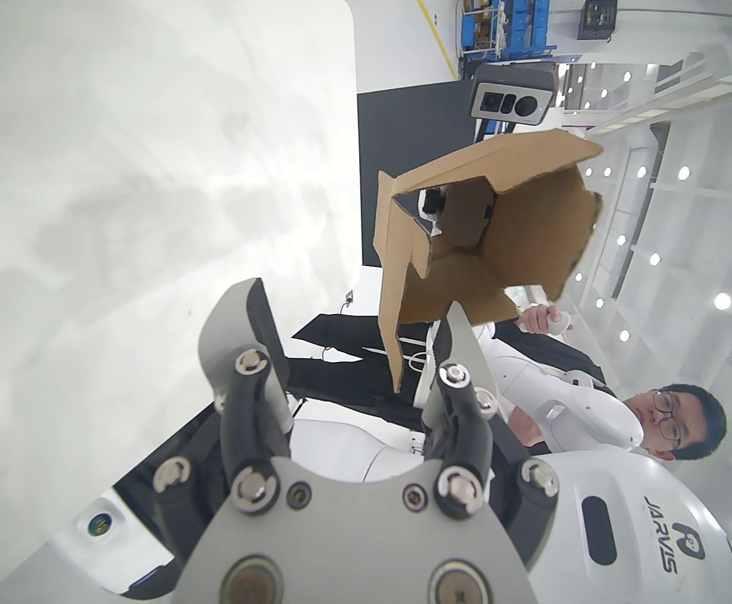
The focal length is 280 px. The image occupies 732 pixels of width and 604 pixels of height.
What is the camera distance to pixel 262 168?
390 millimetres

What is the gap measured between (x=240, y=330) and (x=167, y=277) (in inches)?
10.37

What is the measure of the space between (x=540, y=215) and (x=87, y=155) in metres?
0.335

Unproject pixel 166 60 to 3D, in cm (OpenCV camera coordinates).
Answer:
(-19.1, -24.6, 25.0)

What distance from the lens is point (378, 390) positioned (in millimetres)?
870

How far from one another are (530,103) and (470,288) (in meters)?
0.182

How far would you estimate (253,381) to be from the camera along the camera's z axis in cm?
8.0

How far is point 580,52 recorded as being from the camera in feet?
14.557

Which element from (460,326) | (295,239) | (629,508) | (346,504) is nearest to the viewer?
(346,504)

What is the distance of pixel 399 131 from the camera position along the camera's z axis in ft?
3.512

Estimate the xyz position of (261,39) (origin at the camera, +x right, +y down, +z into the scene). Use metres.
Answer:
(-0.130, -0.361, 0.346)

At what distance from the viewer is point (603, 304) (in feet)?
18.753

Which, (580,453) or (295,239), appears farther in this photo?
(295,239)

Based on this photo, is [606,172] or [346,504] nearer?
[346,504]

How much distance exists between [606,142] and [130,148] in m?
8.608

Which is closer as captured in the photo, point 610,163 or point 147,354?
point 147,354

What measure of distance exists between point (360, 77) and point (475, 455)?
2509mm

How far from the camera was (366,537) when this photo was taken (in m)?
0.052

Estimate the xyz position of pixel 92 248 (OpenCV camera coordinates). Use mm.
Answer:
(-234, -51, 227)

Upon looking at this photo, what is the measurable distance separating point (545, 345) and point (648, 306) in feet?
20.377

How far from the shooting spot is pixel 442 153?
40.87 inches

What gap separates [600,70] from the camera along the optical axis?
4969 millimetres

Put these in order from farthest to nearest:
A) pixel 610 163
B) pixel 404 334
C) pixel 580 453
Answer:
1. pixel 610 163
2. pixel 404 334
3. pixel 580 453
